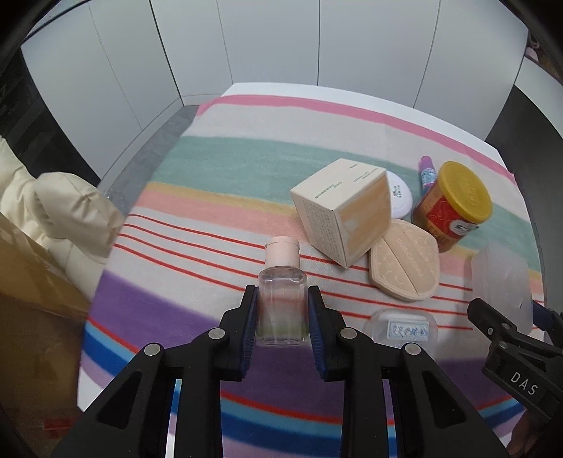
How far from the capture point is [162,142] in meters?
0.995

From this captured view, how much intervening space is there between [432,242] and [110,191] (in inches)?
50.33

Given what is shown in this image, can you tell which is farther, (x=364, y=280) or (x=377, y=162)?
(x=377, y=162)

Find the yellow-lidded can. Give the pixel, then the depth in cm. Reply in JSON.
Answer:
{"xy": [454, 204], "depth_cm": 11.5}

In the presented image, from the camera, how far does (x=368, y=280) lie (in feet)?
0.504

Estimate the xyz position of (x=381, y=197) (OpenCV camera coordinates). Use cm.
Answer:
(6.5, -2.6, 12.5)

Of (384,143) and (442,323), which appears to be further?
(384,143)

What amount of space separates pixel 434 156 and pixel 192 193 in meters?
0.294

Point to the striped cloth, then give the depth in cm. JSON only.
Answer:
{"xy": [218, 197], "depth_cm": 19.5}

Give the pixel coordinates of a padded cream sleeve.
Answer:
(67, 208)

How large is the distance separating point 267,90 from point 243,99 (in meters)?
0.047

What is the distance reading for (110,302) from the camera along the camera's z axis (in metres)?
0.151

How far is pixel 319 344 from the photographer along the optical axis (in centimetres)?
7.8

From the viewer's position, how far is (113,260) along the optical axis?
0.557 ft

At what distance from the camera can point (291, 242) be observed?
0.426 ft

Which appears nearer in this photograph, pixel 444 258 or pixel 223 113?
pixel 444 258

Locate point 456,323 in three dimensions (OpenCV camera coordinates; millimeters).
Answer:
(153, 73, 128)

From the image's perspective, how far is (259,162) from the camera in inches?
8.40

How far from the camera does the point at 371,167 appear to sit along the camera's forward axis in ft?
0.410

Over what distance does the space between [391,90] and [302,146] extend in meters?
0.893
